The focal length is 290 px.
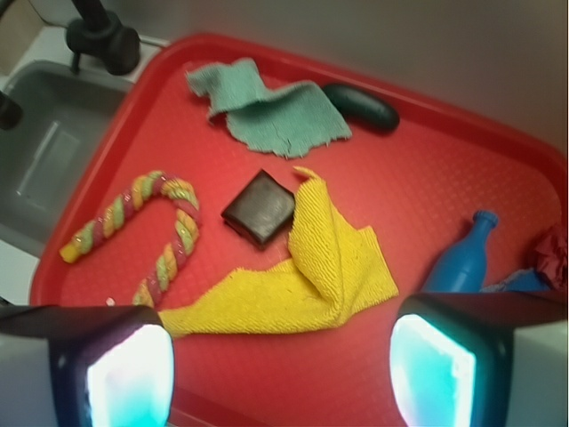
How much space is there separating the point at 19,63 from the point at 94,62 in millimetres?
109

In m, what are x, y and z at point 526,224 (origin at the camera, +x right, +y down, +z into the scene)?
(0.222, 0.006, 0.236)

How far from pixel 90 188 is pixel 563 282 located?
0.378 m

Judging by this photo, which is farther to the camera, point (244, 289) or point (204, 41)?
point (204, 41)

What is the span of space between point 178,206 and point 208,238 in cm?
3.4

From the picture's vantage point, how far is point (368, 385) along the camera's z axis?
0.206 m

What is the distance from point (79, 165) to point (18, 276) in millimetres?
117

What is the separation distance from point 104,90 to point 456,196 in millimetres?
343

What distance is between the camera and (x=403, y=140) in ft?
0.845

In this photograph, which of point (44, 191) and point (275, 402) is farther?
point (44, 191)

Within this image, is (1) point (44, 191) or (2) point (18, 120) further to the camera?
(1) point (44, 191)

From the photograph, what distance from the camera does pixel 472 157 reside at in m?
0.254

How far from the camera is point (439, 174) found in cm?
24.9

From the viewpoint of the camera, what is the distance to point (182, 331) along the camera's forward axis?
200 mm

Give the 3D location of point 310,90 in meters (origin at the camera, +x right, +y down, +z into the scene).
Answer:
(0.035, -0.109, 0.249)

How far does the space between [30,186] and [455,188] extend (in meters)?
0.406

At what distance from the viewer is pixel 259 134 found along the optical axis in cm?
25.2

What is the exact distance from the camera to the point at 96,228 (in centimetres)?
22.4

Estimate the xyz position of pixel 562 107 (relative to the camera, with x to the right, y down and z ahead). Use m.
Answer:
(0.247, -0.094, 0.216)

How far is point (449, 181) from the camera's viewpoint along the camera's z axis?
247mm

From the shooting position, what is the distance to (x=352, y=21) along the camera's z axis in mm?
228
